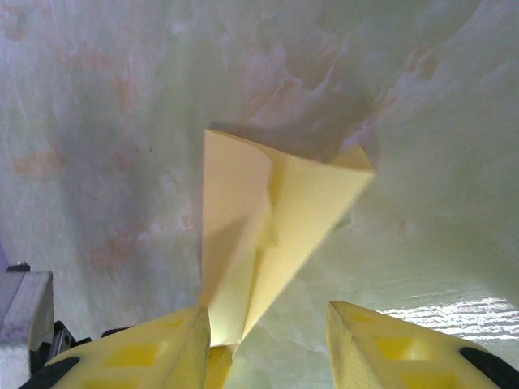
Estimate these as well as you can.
sideways + vertical offset from gripper axis to the paper @ column 272, row 203
Measure in cm.
right by 0.3cm / up by 0.9cm

How deep is the paper @ column 272, row 203 relative to the fingertips, in the gripper's pointing direction, in cm?
about 5.9cm

